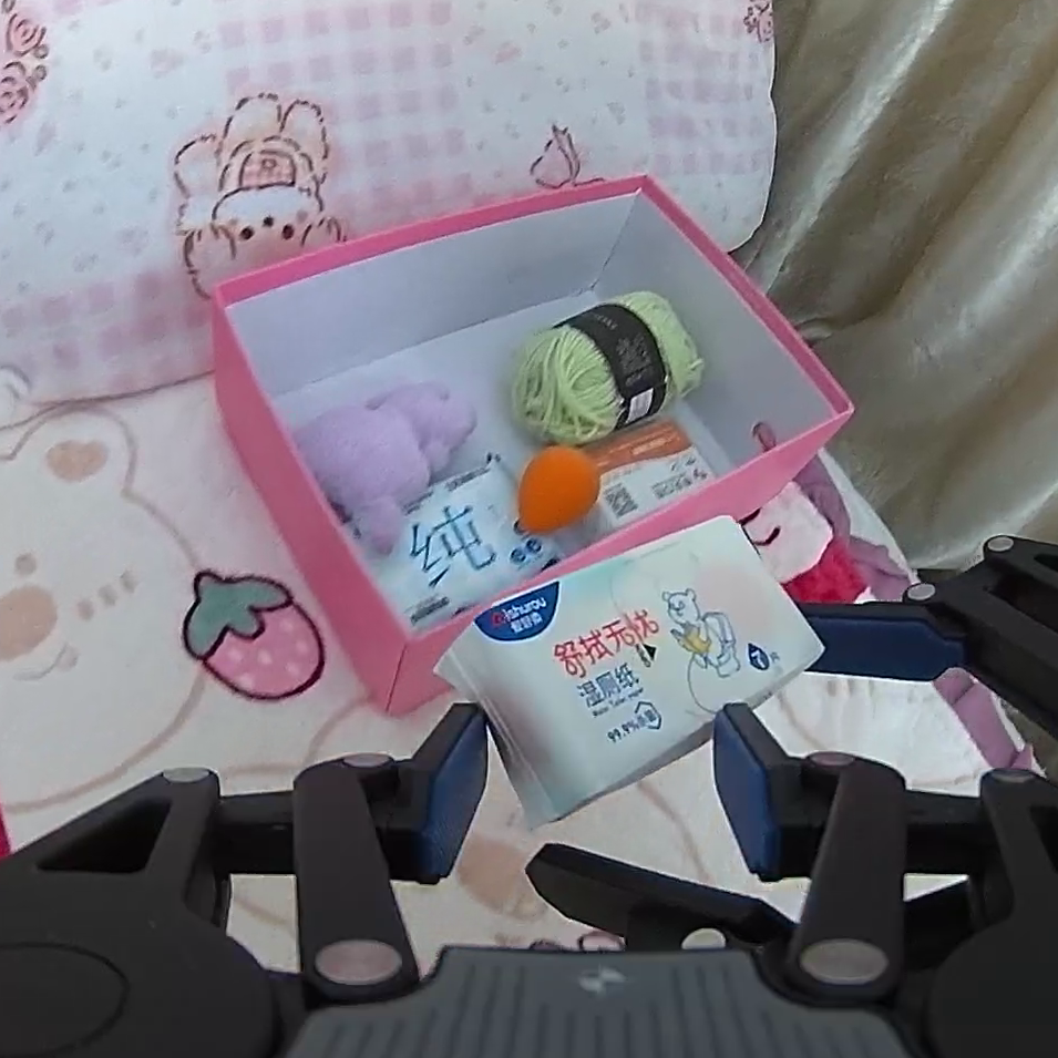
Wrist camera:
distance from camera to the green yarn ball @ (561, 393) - 0.441 metres.
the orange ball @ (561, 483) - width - 0.042 metres.
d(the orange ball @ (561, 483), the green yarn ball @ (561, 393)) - 0.052 metres.
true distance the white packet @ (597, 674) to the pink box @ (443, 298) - 0.381 metres.
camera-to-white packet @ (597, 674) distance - 0.152 metres.
